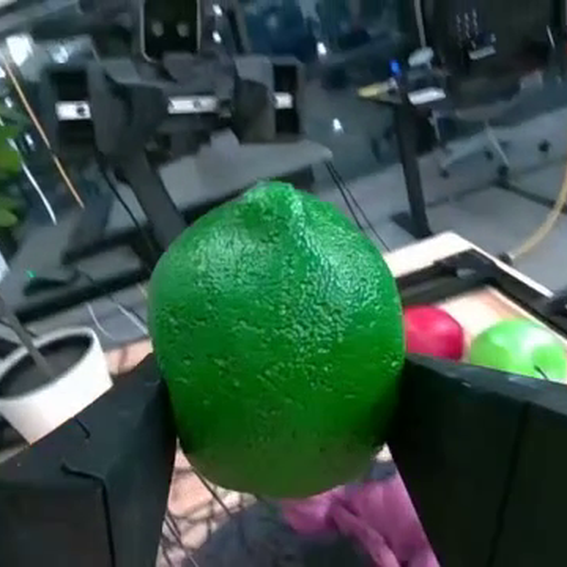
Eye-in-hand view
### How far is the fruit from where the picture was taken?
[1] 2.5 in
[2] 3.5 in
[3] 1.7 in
2

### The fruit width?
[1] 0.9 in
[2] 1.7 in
2

